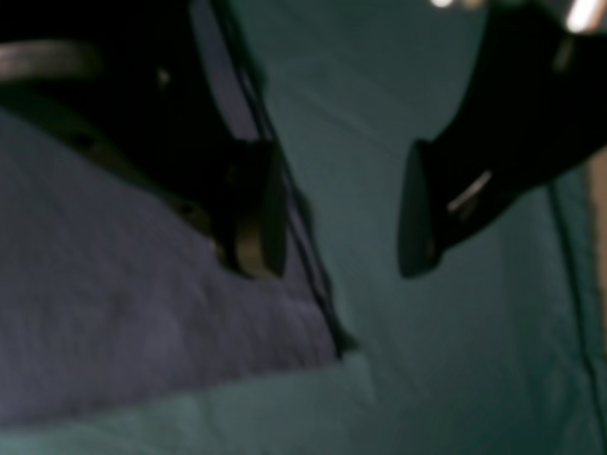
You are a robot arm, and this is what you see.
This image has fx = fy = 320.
The spot at pixel (465,334) is how far from the camera? In cm, please.
Answer: ~24.9 cm
closer to camera: the spot at pixel (376,87) or the spot at pixel (596,353)?
Answer: the spot at pixel (376,87)
Can you tell how far the spot at pixel (331,317) is from the camera? In cm, please.
Answer: ~24.8 cm
Range to the spot at pixel (310,133)? In cm, please.
Answer: ~21.8 cm
Can you measure the spot at pixel (376,87) to the spot at pixel (310,133)? In cm, please.
Answer: ~5.2 cm
How far away from the viewer does the spot at pixel (403,115) sit? In cm, please.
Answer: ~21.2 cm
